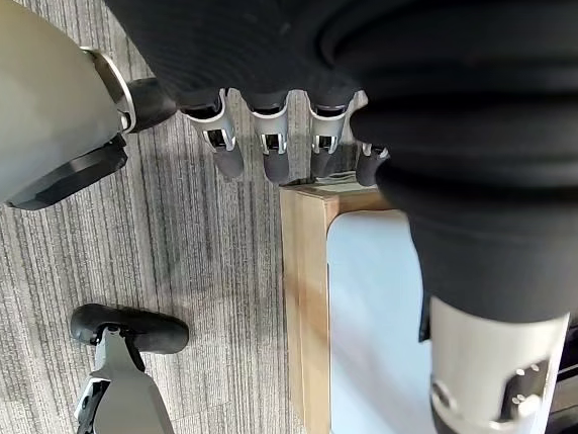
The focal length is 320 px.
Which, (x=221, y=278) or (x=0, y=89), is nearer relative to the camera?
(x=0, y=89)

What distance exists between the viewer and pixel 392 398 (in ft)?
1.005

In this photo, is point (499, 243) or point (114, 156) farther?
point (114, 156)

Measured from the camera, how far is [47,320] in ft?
1.729

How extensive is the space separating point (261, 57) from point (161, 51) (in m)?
0.023

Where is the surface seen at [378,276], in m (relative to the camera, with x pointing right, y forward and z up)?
(0.092, 0.319, -0.062)

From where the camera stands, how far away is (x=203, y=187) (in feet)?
1.855

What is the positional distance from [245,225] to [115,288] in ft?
0.812

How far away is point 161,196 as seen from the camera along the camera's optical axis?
54.8 cm

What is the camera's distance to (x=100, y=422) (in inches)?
10.06

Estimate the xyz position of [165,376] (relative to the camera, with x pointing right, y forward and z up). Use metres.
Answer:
(-0.233, 0.580, -0.302)

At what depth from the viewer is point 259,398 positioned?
648 mm

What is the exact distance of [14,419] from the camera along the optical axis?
531 millimetres

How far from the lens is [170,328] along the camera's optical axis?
1.818 feet

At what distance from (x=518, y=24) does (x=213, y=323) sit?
0.625 metres

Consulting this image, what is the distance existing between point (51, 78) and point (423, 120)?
0.196 metres

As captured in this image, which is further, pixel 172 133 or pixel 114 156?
pixel 172 133

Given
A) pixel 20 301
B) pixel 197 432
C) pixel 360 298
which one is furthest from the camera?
pixel 197 432

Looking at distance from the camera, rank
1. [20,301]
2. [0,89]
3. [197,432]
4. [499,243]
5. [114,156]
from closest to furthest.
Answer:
[499,243], [0,89], [114,156], [20,301], [197,432]

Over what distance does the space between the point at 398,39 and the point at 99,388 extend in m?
0.408

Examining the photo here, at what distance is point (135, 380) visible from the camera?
342mm

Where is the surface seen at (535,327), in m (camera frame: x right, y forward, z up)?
(0.047, 0.058, -0.021)

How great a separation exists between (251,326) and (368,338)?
337 millimetres
